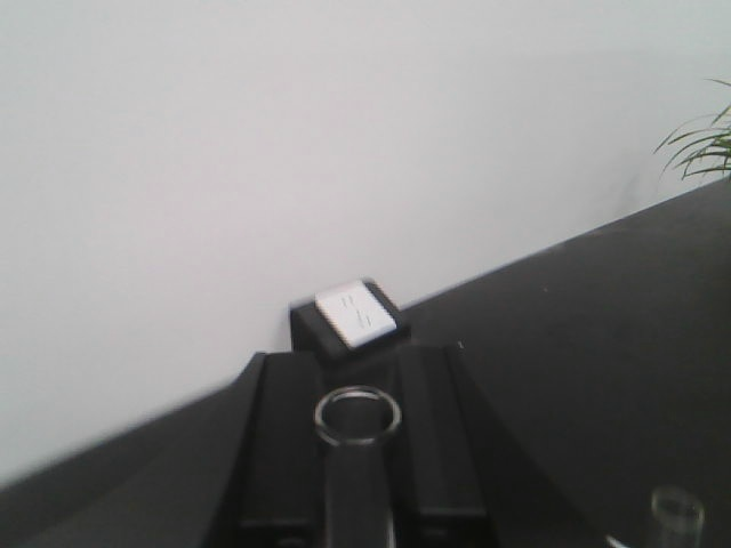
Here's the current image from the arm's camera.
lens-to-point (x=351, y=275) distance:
827 mm.
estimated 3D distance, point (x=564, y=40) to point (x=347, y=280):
660 mm.
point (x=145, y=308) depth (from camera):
628 mm.
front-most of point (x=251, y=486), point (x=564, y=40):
Point (x=251, y=486).
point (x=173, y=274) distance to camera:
644 mm.
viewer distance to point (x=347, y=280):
824 mm.
